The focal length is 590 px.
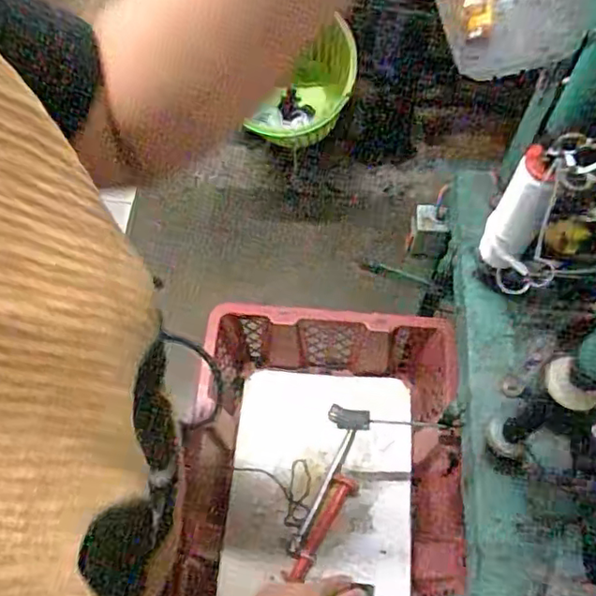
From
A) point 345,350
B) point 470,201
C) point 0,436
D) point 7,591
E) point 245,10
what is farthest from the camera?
point 345,350

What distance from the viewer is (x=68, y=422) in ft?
0.836

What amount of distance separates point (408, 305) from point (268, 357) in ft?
0.800

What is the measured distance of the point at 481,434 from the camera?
1.975ft

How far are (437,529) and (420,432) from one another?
0.151m

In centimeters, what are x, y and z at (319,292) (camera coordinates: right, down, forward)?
(3.0, -0.7, 85.3)

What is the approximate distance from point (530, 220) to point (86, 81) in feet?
1.346

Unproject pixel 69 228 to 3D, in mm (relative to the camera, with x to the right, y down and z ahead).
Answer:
(-100, -31, 260)

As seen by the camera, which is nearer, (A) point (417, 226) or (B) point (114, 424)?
(B) point (114, 424)

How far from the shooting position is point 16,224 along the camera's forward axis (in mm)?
239

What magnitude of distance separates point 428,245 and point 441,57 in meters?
0.318

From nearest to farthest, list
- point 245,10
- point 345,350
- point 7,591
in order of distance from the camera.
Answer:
point 7,591 < point 245,10 < point 345,350

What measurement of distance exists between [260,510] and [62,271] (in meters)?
0.690

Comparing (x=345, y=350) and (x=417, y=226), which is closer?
(x=417, y=226)

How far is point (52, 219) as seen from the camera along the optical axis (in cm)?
25.3

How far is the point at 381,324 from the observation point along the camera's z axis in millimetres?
849

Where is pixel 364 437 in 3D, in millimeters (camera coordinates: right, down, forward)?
(102, 215, 915)

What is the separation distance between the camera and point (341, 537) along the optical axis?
84.5 cm

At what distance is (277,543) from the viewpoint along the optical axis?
2.764ft

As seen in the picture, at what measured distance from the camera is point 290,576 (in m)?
0.820

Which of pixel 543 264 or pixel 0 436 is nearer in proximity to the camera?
pixel 0 436

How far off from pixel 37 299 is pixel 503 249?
48.6 cm

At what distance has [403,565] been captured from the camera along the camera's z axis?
0.820 meters
